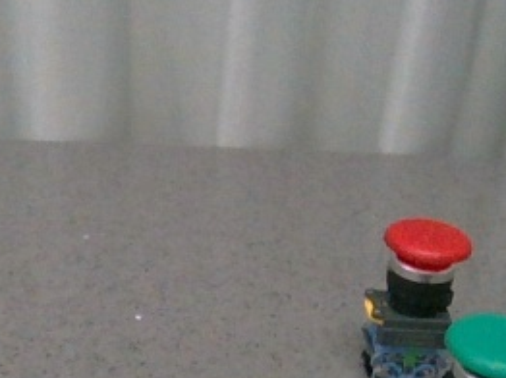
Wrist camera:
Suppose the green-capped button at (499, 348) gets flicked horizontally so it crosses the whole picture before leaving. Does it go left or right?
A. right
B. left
B
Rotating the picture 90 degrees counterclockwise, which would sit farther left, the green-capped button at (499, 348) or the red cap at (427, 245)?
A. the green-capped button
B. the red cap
B
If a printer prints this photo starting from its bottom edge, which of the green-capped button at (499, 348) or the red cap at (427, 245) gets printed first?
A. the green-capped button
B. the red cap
A
